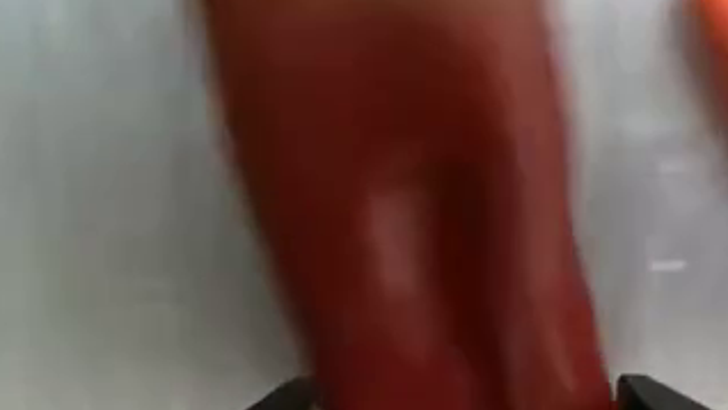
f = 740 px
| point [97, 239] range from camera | 12.0 cm |
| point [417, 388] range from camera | 9.7 cm |
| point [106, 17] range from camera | 11.4 cm |
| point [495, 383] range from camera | 9.6 cm |
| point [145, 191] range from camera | 11.9 cm |
